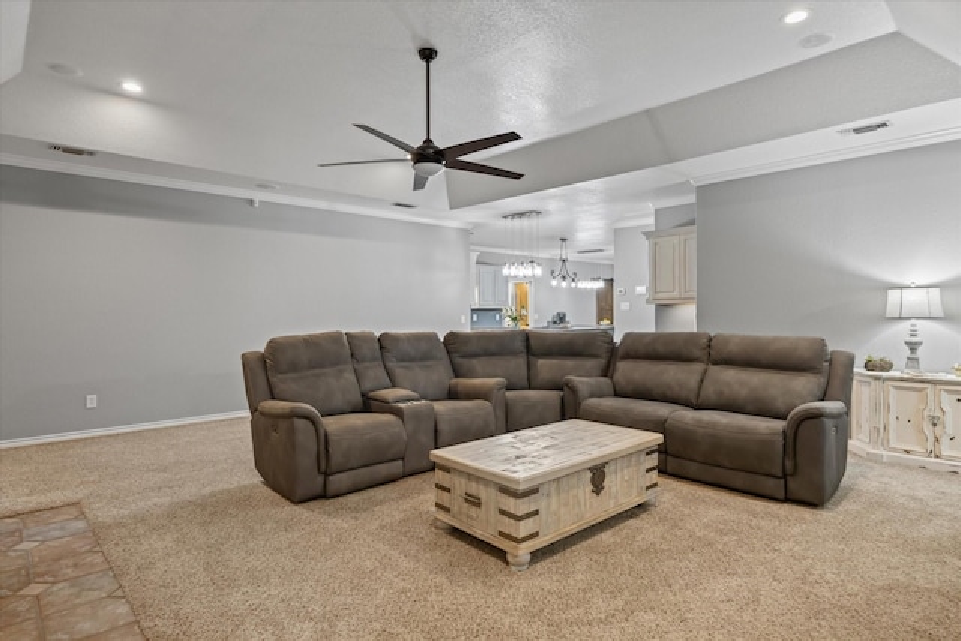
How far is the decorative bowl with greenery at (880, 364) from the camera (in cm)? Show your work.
Endpoints: (864, 362), (893, 365)
True span: about 24.9 cm
Span in the image = sqrt((893 - 864)^2 + (365 - 362)^2) = 29 px
Focal length: about 500 px
Distance from the camera = focal length * true span / span in the image = 500 * 24.9 / 29 = 429.3 cm
